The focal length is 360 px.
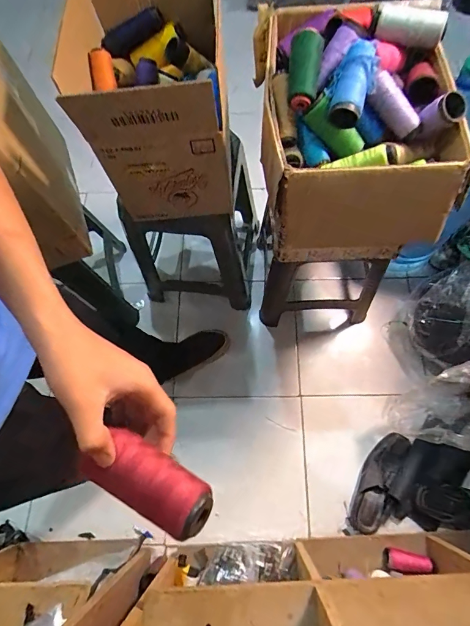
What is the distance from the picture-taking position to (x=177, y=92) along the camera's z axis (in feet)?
1.59

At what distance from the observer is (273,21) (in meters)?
0.63

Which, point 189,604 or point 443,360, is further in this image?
point 443,360

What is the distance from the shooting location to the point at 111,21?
654mm

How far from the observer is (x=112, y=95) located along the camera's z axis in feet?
1.60

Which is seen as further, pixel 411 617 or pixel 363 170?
pixel 411 617

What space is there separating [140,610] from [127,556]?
29.0 centimetres

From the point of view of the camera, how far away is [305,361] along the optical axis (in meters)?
1.21

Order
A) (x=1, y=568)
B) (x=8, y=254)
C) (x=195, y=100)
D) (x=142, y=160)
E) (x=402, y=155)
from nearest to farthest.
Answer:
(x=8, y=254) < (x=195, y=100) < (x=402, y=155) < (x=142, y=160) < (x=1, y=568)

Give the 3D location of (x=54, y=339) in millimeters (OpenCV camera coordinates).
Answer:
(-137, 20, 276)

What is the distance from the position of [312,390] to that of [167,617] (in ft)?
2.24

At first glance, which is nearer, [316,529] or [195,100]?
[195,100]

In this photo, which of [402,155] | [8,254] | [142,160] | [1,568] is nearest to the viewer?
[8,254]

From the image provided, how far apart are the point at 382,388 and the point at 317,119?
858mm

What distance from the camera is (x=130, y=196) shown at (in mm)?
718

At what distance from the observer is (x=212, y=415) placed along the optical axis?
1.18 m

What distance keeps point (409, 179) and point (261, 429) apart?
86.8 centimetres

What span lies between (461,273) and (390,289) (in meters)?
0.27

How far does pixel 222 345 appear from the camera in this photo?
1.18m

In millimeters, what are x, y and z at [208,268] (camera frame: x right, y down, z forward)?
(-98, -168, 1338)

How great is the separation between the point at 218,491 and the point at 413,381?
694 millimetres

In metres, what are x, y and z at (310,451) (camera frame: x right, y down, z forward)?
(0.231, 0.421, 1.096)

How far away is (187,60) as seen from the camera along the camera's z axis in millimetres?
689
